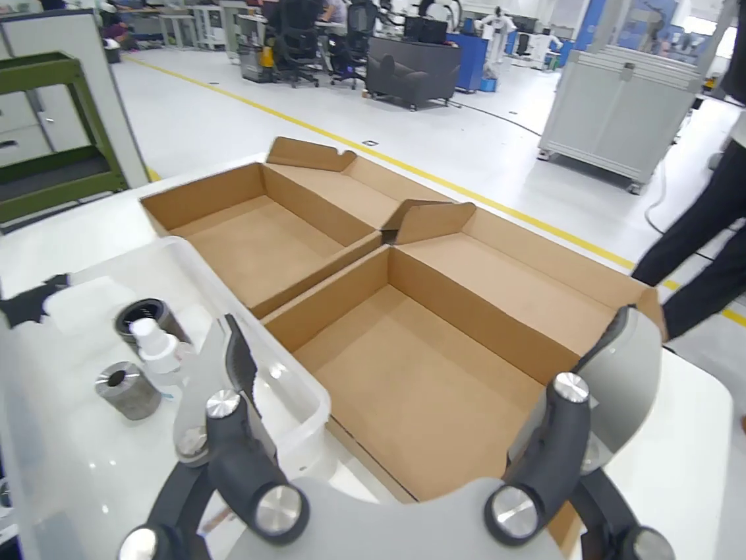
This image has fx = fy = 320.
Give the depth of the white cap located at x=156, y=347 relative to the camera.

9.2 in.

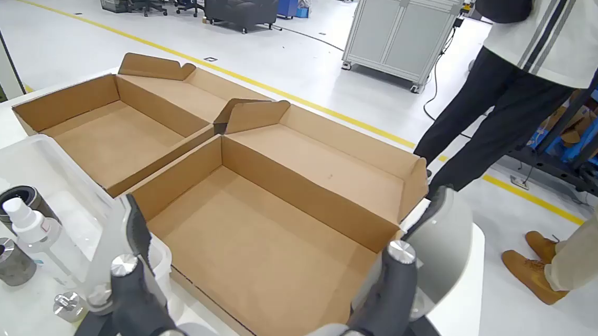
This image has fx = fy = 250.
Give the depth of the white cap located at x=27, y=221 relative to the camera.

8.9 in.

